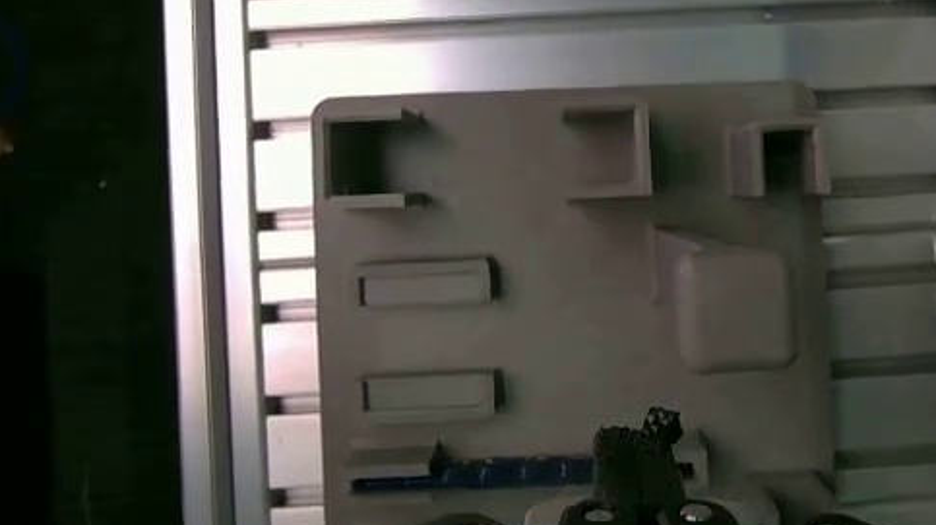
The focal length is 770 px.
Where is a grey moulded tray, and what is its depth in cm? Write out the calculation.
Location: (551, 264)
Edge pixels: (318, 329), (823, 309)
Apparent size = sqrt((823 - 318)^2 + (329 - 309)^2) = 505 px
Physical size: about 21.7 cm
Depth = focal length * physical size / apparent size = 770 * 21.7 / 505 = 33.1 cm
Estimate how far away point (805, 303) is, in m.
0.332
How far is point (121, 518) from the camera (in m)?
1.120
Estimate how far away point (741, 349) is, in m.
0.190
